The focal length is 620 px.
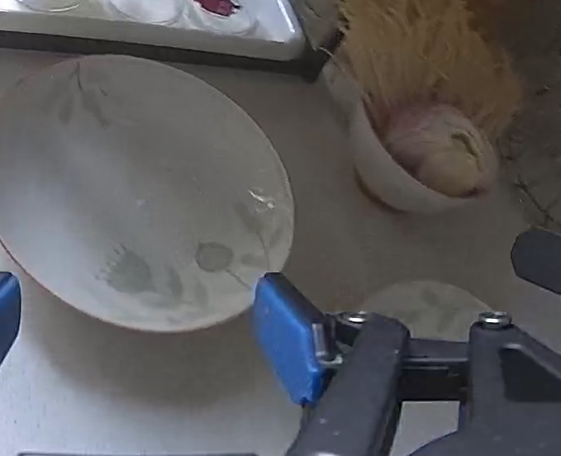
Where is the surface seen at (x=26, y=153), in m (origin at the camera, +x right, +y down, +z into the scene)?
(-0.144, -0.042, 0.334)

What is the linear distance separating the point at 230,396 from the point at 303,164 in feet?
0.607

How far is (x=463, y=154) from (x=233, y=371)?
0.640ft

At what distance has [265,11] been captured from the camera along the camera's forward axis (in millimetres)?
487

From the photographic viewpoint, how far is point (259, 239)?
374 millimetres

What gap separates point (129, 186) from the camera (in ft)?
1.213

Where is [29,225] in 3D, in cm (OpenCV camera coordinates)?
(-13.6, 0.0, 32.1)

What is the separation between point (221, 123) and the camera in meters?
0.396

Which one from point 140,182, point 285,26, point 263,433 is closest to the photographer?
point 263,433

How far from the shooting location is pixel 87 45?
405mm

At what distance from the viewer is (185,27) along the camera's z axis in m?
0.441

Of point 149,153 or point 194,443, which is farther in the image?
point 149,153

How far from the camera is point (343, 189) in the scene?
456 millimetres

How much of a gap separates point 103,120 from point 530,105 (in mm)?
381

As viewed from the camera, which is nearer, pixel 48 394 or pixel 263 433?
pixel 48 394

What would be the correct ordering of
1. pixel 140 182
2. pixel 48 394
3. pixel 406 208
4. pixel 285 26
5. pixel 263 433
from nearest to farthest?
pixel 48 394, pixel 263 433, pixel 140 182, pixel 406 208, pixel 285 26

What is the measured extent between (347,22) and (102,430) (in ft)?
0.978

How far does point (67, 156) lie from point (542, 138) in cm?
40.1

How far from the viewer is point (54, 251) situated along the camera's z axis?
0.322 metres

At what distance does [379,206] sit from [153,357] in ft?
0.709

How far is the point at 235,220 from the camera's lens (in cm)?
38.6

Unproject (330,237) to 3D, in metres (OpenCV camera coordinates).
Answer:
(0.034, 0.007, 0.426)

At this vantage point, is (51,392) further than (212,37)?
No
